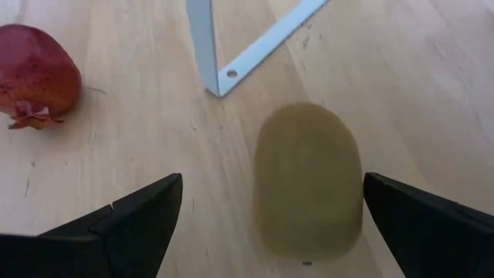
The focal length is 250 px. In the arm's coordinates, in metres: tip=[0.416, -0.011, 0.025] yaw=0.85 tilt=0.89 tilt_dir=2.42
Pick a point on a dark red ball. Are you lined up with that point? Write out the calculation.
Dark red ball: at (35, 77)
Where the gripper would land, going straight down: (272, 182)
Gap right in the image ≈ -0.115 m
Gap up in the image ≈ 0.048 m
Image right, in the arm's axes = (cos(yaw), sin(yaw)) = (cos(0.85), sin(0.85)) = (0.660, 0.751)
Image up, in the arm's axes = (-sin(yaw), cos(yaw)) = (-0.751, 0.660)
Move = gap right × image right + gap up × image up = -0.115 × (0.660, 0.751) + 0.048 × (-0.751, 0.660) = (-0.112, -0.055) m
Goal = tip + move = (0.416, -0.011) + (-0.112, -0.055) = (0.304, -0.066) m
Length of the move = √((-0.112)² + (-0.055)²) = 0.125 m
Lined up (within 0.02 m)? 0.125 ≥ 0.02, so no
